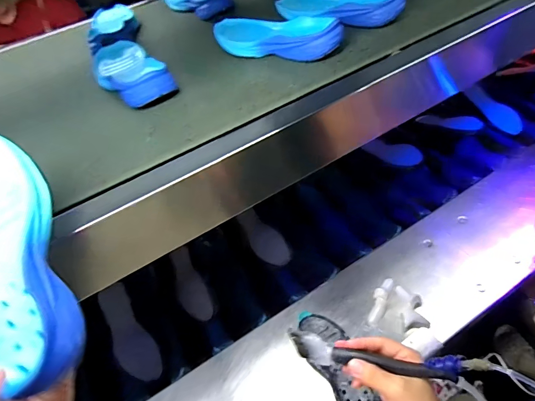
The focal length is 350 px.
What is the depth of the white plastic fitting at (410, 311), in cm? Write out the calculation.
Opposite edges: (398, 285), (407, 331)
Actual span ≈ 8.9 cm
Apparent span = √((407 - 398)² + (331 - 285)²) = 47 px
Depth = focal length × actual span / apparent span = 350 × 8.9 / 47 = 66.3 cm
